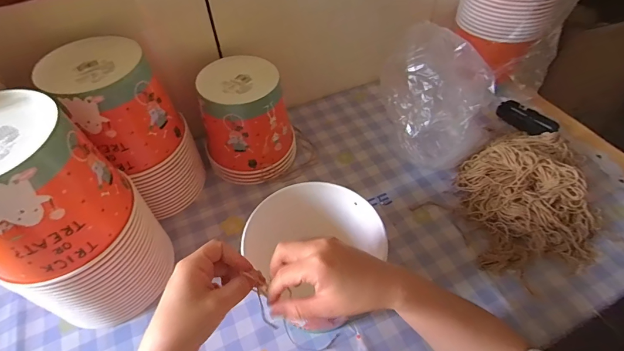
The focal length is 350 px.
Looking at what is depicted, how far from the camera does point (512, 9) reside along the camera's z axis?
0.617 m

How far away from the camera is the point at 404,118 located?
21.89 inches

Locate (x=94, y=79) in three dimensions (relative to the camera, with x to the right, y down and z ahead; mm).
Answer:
(-272, -120, 433)

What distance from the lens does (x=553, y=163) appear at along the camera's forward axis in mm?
533

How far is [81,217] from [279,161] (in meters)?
0.321

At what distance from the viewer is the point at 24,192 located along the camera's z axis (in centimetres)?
29.3

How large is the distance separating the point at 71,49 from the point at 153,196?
0.223 m

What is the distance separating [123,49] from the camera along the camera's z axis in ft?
1.517

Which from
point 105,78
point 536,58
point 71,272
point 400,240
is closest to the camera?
point 71,272

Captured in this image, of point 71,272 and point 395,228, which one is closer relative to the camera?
point 71,272

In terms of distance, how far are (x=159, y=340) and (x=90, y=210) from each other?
0.162m

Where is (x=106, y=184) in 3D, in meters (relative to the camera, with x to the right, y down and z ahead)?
(-0.221, 0.009, 0.371)

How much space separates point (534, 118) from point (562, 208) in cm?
24.5

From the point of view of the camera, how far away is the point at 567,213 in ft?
1.727

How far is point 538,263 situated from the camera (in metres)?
0.504

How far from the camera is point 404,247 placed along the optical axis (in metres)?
0.524

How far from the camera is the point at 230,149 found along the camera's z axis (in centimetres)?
56.0

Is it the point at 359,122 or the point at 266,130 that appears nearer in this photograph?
the point at 266,130

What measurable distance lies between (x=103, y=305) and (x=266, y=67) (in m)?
0.407

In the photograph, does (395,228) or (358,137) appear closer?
(395,228)

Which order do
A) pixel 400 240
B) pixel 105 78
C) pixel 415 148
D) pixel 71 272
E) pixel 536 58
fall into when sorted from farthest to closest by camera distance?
1. pixel 536 58
2. pixel 415 148
3. pixel 400 240
4. pixel 105 78
5. pixel 71 272

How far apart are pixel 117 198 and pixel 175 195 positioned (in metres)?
0.173

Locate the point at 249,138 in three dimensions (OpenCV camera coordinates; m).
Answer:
(-0.098, -0.059, 0.545)
